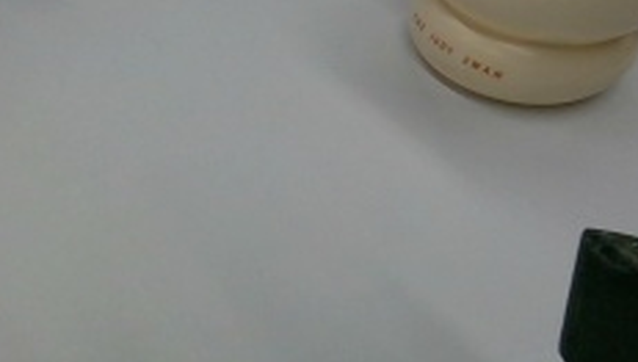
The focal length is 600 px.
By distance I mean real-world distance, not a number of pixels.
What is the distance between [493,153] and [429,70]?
0.06 m

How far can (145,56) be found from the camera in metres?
0.29

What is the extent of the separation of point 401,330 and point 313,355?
32mm

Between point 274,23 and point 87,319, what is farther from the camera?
point 274,23

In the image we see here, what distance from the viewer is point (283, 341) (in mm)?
197

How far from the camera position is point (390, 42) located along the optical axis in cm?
31.7

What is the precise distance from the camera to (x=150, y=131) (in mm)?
256

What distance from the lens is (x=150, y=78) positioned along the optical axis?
0.920ft

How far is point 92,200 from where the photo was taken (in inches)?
8.92

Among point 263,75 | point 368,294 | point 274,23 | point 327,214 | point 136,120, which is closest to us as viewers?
point 368,294

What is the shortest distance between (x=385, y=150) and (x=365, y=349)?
0.308 feet

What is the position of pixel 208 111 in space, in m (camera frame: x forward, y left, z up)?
(0.269, 0.050, 0.031)

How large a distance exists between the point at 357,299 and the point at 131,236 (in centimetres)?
8.6

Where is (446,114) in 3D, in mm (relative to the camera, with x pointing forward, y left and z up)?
(284, -55, 29)

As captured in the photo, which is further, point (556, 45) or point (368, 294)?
point (556, 45)

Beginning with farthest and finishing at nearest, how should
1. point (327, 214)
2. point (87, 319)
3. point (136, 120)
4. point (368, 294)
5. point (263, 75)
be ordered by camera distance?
point (263, 75), point (136, 120), point (327, 214), point (368, 294), point (87, 319)

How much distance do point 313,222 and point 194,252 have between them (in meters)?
0.05

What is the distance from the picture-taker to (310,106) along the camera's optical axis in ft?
0.91

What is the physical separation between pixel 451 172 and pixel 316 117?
6.2 centimetres

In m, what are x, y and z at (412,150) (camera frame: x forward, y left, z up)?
(0.265, -0.038, 0.013)

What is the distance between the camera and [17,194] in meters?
0.22

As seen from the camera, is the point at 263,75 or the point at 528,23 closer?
the point at 528,23

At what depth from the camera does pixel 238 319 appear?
200 millimetres
